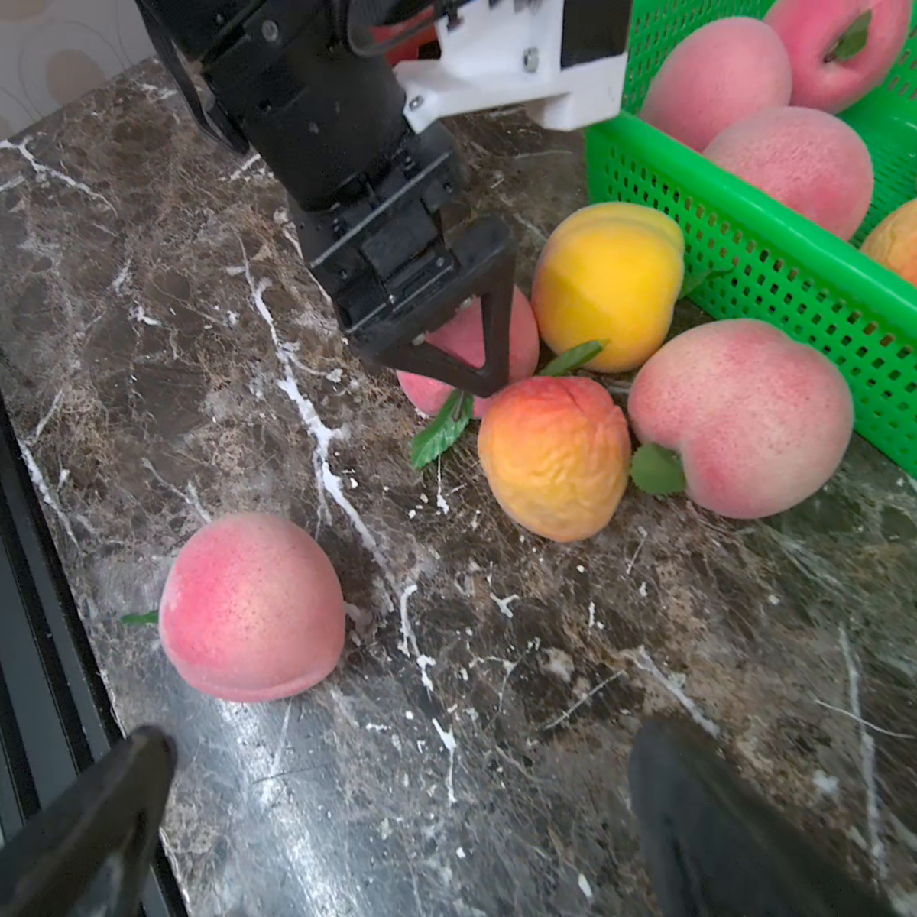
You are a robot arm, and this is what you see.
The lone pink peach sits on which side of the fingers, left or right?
Left
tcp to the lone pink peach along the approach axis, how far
Around 3.6 inches
